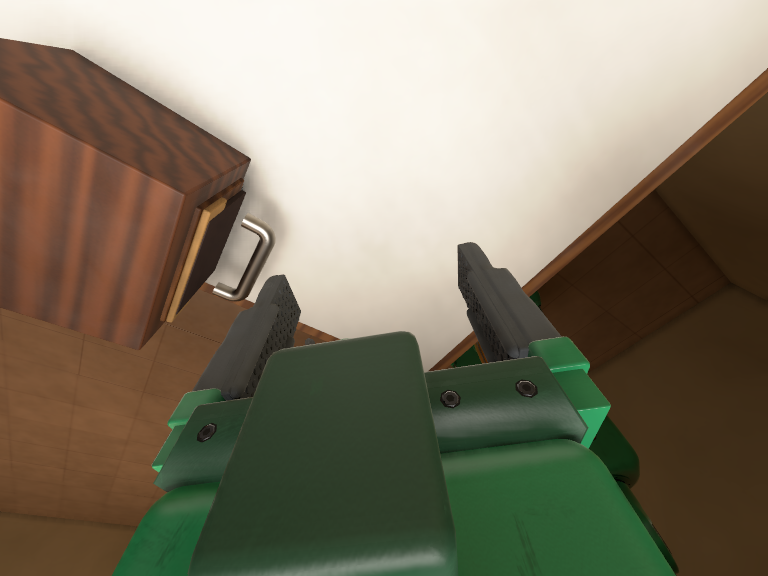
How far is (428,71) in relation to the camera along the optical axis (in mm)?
268

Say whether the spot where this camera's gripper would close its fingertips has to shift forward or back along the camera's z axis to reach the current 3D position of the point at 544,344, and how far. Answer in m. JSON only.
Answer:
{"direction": "back", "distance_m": 0.075}

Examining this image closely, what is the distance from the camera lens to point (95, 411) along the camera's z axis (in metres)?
1.739

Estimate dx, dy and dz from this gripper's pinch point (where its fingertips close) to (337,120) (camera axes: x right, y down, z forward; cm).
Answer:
(-4.2, -16.9, 12.8)

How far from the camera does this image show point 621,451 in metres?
0.601

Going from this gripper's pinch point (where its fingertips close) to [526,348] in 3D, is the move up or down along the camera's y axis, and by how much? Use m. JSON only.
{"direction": "down", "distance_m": 0.023}

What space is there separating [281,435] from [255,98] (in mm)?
329

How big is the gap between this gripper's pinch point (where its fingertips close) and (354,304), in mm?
269

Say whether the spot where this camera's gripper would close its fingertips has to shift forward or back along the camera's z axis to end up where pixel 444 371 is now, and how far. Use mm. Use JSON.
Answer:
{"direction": "back", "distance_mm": 86}

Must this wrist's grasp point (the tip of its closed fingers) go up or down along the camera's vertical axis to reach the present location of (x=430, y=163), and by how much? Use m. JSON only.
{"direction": "up", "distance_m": 0.137}

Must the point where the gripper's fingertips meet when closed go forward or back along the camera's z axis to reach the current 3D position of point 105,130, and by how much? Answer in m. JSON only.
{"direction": "forward", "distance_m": 0.031}

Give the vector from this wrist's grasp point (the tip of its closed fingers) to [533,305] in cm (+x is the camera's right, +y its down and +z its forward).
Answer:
(6.0, 1.1, -5.8)

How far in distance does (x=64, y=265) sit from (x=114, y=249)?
4.5cm

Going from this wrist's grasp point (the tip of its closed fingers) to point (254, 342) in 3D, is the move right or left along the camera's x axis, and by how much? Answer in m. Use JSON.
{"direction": "left", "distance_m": 0.046}

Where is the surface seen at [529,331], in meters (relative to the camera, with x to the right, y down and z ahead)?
(0.047, 0.014, 0.090)

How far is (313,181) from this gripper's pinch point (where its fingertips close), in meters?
0.213

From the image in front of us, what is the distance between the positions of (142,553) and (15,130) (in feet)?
0.822

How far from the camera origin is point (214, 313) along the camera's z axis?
4.471 ft

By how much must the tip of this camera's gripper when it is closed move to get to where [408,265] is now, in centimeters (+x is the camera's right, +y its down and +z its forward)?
(4.0, -2.7, 23.2)

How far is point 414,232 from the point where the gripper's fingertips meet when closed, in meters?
0.220
